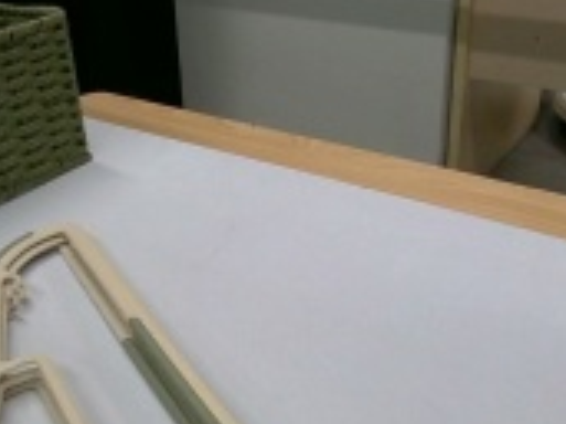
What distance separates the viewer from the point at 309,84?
5.768 ft

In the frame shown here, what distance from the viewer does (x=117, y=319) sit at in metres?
0.400

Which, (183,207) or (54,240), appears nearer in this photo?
(54,240)

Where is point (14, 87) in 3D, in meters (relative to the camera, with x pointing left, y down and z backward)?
(0.195, -0.090, -0.522)

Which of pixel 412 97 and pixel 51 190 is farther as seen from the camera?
pixel 412 97

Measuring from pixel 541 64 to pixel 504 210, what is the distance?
3.490 ft

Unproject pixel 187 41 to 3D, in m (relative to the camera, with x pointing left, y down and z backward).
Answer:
(0.250, -0.437, -1.890)

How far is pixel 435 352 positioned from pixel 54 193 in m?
0.322

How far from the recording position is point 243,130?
0.674 meters

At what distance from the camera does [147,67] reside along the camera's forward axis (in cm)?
176.5

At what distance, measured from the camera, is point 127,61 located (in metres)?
1.706

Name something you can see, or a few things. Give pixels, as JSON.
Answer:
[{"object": "hanger", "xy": [203, 422]}]

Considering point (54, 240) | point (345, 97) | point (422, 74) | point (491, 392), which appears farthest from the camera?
point (345, 97)

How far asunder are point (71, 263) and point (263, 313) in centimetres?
13.8

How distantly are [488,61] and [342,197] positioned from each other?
1135mm

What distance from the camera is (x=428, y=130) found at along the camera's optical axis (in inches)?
64.94

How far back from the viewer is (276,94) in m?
1.820

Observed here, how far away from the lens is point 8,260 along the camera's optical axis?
17.61 inches
